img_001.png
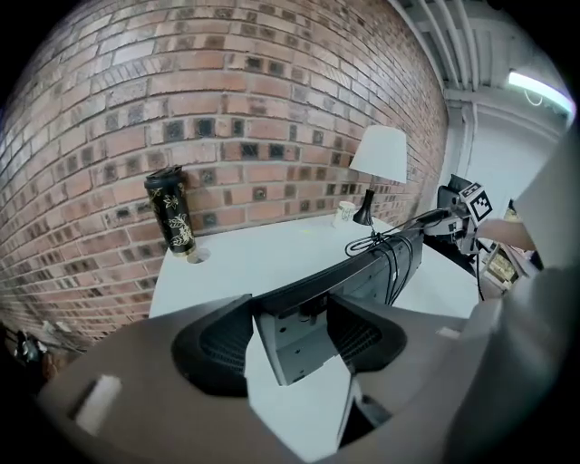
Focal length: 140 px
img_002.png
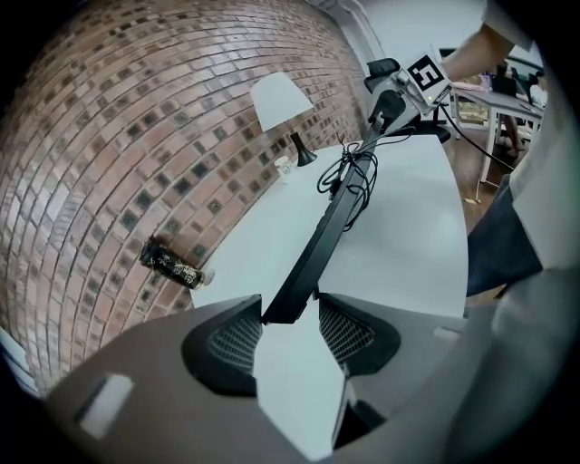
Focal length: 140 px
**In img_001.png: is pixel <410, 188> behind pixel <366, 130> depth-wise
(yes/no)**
yes

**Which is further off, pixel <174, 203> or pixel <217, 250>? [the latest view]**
pixel <217, 250>

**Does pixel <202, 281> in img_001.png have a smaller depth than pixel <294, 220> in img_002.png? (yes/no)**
yes

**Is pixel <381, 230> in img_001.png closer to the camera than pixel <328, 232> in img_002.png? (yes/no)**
no

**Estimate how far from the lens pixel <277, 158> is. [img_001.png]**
37.1 centimeters

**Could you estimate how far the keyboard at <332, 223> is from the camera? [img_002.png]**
11.1 centimeters

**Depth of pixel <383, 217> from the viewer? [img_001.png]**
88.1 centimeters

